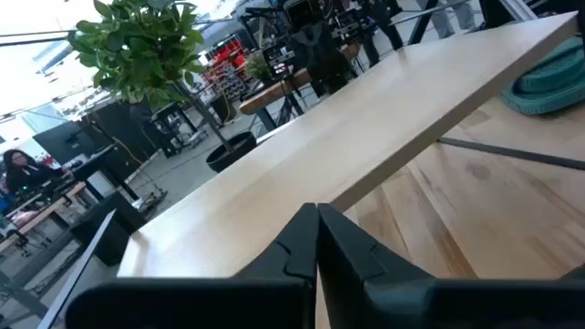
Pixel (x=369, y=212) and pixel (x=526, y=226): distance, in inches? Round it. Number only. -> 7
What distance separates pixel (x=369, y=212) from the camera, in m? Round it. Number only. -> 0.40
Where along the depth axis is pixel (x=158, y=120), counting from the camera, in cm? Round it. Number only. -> 559
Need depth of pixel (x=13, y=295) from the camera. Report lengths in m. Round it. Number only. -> 2.63
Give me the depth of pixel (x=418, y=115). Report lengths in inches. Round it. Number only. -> 8
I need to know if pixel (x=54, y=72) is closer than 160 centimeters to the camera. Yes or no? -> no
